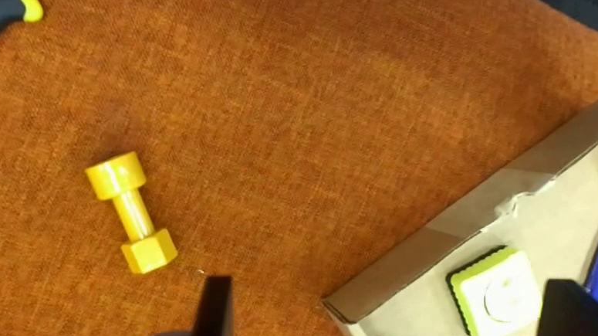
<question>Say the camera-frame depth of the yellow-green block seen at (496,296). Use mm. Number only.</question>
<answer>377</answer>
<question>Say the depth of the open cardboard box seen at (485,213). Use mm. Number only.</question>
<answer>347</answer>
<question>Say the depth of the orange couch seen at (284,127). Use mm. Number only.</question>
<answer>357</answer>
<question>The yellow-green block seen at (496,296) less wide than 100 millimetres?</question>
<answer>yes</answer>
